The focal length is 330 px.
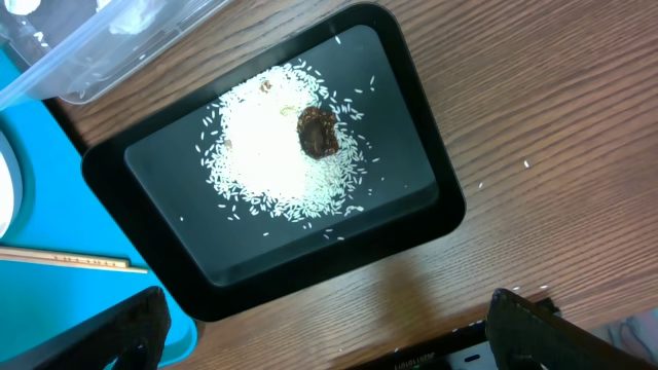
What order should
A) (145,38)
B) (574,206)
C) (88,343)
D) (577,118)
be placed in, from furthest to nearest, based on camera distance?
(574,206)
(577,118)
(145,38)
(88,343)

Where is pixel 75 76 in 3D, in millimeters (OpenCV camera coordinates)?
(-176, -75, 231)

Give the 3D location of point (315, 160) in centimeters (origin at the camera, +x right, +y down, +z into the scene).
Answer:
(-1.0, -2.0, 29.5)

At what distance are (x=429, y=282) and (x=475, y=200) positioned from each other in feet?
0.315

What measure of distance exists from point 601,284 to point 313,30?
1.207ft

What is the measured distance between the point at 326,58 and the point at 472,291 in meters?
0.268

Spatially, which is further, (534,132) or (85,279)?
(85,279)

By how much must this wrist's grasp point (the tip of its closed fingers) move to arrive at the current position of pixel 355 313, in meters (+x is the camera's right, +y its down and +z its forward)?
(0.031, 0.105, 0.262)

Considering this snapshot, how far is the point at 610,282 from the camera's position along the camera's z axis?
0.329 m

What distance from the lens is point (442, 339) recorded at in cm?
34.4

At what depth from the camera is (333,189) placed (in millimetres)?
304

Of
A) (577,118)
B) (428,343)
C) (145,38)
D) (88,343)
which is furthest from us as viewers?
(428,343)

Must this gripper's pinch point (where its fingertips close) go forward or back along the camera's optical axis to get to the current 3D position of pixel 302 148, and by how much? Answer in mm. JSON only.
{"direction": "forward", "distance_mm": 184}

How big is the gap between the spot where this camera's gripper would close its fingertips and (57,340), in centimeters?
6.0

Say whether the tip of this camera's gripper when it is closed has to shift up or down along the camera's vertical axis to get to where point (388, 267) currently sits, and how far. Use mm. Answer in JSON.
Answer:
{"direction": "down", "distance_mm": 50}

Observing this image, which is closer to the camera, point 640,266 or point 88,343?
point 88,343

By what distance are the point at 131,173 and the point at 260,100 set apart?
142mm

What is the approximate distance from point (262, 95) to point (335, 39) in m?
0.074

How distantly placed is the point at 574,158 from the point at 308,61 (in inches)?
9.58

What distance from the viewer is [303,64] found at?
267mm

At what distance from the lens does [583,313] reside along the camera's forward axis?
1.126 ft

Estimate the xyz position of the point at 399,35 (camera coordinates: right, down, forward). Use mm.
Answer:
(51, -103, 232)

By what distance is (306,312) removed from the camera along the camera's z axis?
359mm

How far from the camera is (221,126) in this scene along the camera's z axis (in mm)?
289

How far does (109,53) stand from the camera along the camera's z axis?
240 millimetres

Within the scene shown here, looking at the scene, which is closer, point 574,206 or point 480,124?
point 480,124

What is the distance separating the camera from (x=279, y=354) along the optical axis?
382 millimetres
